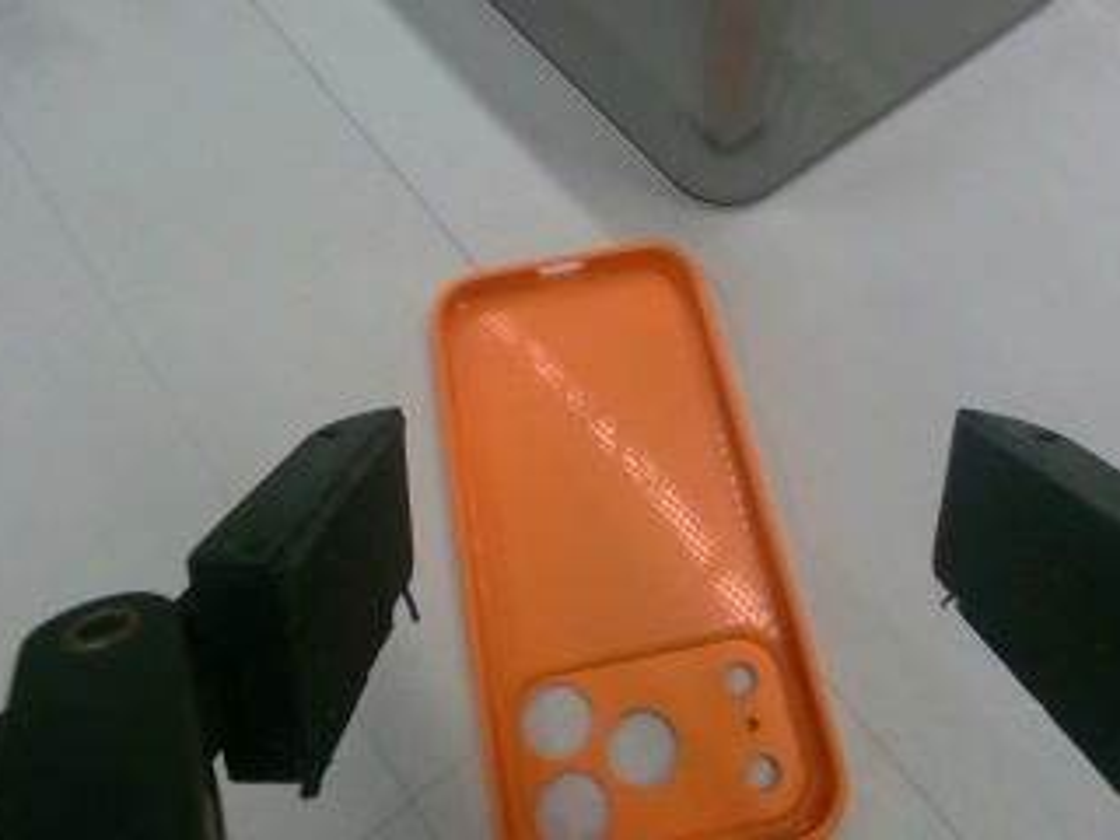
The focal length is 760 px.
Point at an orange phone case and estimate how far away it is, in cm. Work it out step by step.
Location: (635, 607)
Edges: (464, 577), (776, 534)
Apparent size = √((776 - 464)² + (577 - 534)²) = 315 px
Real size ≈ 7.7 cm
Depth = focal length · real size / apparent size = 760 · 7.7 / 315 = 18.6 cm
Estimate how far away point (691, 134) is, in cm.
21.1
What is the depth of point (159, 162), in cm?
24.3
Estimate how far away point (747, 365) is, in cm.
21.1
